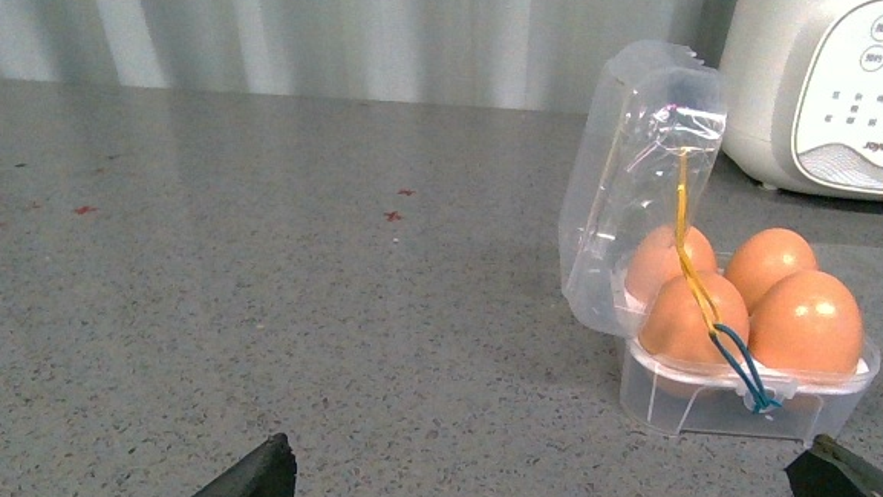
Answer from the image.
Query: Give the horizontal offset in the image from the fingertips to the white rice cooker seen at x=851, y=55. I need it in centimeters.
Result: Right: 24.1 centimeters.
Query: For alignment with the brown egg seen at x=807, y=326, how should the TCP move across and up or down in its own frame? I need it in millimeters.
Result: Right: 111 millimeters, down: 43 millimeters.
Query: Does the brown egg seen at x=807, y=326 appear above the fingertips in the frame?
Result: Yes.
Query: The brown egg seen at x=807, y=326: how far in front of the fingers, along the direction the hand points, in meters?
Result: About 0.120 meters.
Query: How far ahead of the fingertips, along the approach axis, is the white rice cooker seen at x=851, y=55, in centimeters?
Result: About 37.5 centimeters.
